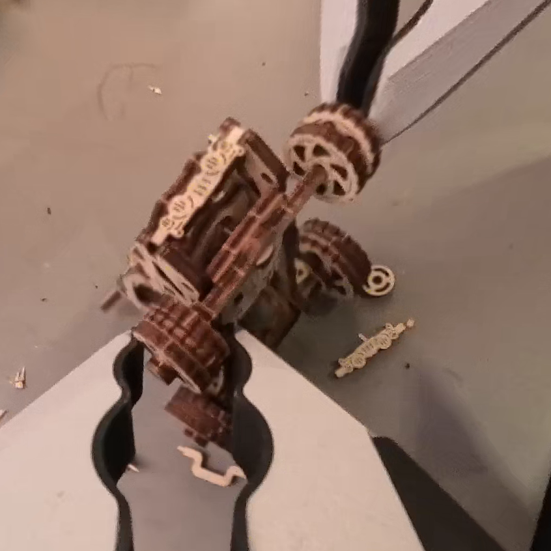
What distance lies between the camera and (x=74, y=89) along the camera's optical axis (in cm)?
26.5

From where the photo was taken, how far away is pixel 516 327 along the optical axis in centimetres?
22.1

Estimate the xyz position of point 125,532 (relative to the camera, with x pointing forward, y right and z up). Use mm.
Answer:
(67, -22, -37)

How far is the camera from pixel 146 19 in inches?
10.99

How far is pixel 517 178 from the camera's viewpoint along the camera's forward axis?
0.805ft

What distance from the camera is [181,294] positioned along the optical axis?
12.5cm

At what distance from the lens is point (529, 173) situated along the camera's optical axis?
24.6 centimetres

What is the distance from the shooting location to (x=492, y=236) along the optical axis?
0.24 meters

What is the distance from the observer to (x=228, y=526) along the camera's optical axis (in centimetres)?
18.8

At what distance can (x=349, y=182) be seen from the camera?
0.446 feet
